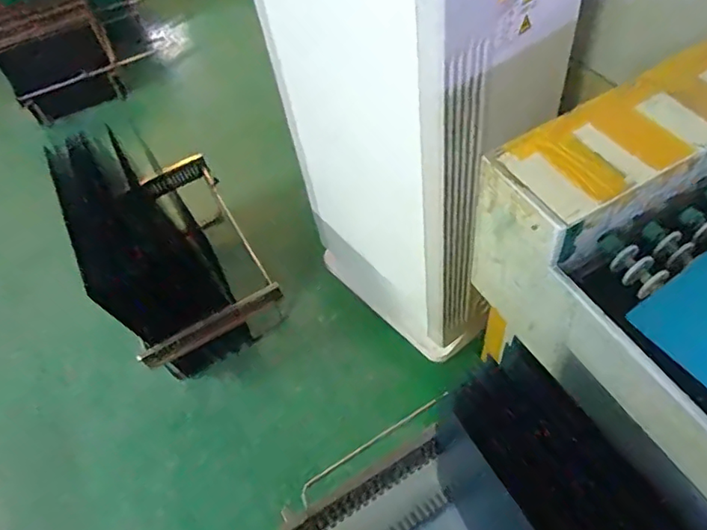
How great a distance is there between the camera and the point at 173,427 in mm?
1781

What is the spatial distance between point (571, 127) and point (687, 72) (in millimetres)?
238

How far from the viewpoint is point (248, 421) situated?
176.7 cm

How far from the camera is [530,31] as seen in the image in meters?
0.98

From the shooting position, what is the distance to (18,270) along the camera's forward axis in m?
2.40

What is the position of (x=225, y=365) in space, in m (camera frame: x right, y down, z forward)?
(-0.417, 0.332, 1.842)

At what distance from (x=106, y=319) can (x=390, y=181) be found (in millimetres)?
1181

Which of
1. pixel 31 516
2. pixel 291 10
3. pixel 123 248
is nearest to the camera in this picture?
pixel 291 10

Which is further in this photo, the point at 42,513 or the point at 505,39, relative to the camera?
the point at 42,513

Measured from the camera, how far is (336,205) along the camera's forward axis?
1.77m

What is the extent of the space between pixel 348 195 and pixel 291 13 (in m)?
0.58

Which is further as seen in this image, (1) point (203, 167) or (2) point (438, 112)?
(1) point (203, 167)

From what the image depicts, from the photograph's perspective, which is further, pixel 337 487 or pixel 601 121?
pixel 337 487

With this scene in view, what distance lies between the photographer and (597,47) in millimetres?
1101

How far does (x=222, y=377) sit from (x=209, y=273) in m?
0.42

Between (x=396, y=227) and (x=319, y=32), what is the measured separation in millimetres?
635

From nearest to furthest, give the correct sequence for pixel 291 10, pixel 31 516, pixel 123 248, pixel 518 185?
1. pixel 518 185
2. pixel 291 10
3. pixel 31 516
4. pixel 123 248

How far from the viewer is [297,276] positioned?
6.752ft

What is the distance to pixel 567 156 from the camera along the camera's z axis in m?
0.66

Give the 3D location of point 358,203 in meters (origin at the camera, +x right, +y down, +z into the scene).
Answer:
(0.018, -0.192, 1.765)

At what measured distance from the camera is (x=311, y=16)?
1332 millimetres

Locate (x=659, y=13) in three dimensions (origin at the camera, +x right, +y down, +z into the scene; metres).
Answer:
(0.530, -0.436, 0.951)

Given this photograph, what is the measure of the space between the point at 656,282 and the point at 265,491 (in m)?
1.33
